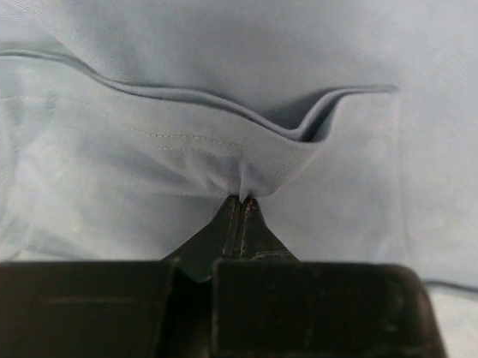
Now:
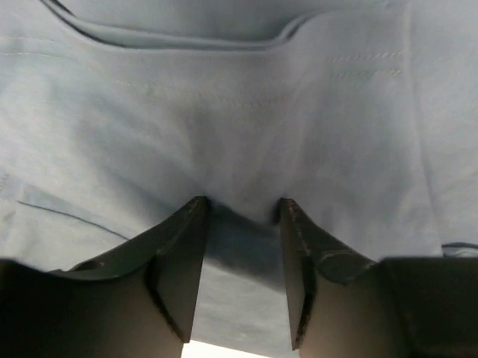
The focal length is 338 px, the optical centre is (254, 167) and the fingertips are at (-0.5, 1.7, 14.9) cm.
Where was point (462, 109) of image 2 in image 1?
[437, 171]
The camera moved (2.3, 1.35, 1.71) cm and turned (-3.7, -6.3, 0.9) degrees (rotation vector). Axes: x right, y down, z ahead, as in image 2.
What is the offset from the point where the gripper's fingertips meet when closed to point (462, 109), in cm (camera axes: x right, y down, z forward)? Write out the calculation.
Same point in image 1: (437, 171)
Lens distortion: small
Without the rotation = (437, 171) rotated by (3.7, 6.3, -0.9) degrees = (489, 145)
Disparity in y = 145 − 109 = 36 px
Pixels from centre = 145 − 167 = -22 px
Depth = (focal length × move down − pixels from centre × move ahead) / disparity = (338 × 1.35 − (-22) × 1.71) / 36 = (456.3 − (-37.62)) / 36 = 493.92 / 36 = 13.7 cm
Right of the camera = (x − centre x) × depth / focal length = (462 − 254) × 13.7 / 338 = 8.4 cm
Down from the camera = (y − centre y) × depth / focal length = (109 − 167) × 13.7 / 338 = -2.4 cm
From the fingertips = (right, down, depth) − fingertips = (8.4, -2.4, 13.7) − (-0.5, 1.7, 14.9) = (8.9, -4.1, -1.2) cm
Would the fingertips close on that exact spot? no
